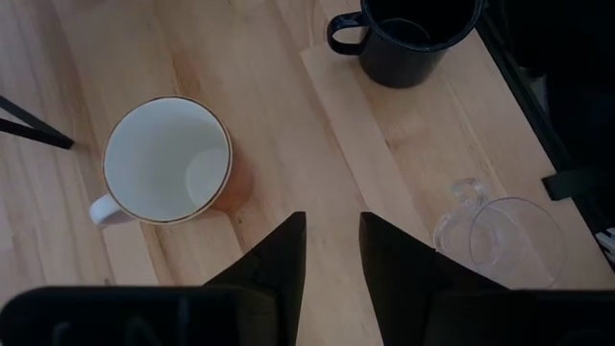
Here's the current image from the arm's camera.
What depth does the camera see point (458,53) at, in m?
0.348 m
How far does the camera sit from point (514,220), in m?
0.315 m
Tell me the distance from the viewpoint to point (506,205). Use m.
0.318 m
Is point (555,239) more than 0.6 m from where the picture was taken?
no
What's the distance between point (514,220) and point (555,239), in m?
0.044 m
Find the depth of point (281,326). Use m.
0.061 m
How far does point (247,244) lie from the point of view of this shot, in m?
0.321 m
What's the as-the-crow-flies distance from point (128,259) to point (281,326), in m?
0.326 m
